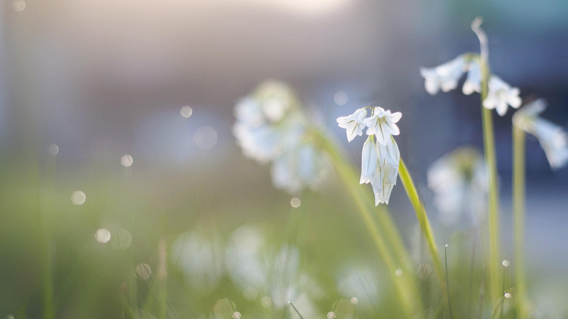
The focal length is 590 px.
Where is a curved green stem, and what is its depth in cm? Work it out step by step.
Location: (518, 219)
Endpoints: (516, 127), (519, 318)
Apparent span = √((519 - 516)² + (318 - 127)²) = 191 px
Real span ≈ 6.3 cm
Distance = focal length · real span / apparent span = 590 · 6.3 / 191 = 19.5 cm
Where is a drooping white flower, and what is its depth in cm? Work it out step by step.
Location: (459, 185)
Endpoints: (458, 222), (459, 147)
Apparent span = √((459 - 458)² + (222 - 147)²) = 75 px
Real span ≈ 3.3 cm
Distance = focal length · real span / apparent span = 590 · 3.3 / 75 = 26.0 cm
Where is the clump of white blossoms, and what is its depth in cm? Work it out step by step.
Location: (279, 136)
Endpoints: (252, 92), (312, 187)
Apparent span = √((312 - 252)² + (187 - 92)²) = 112 px
Real span ≈ 4.8 cm
Distance = focal length · real span / apparent span = 590 · 4.8 / 112 = 25.3 cm
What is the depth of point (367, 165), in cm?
15.7
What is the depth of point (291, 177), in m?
0.244
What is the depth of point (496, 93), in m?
0.182
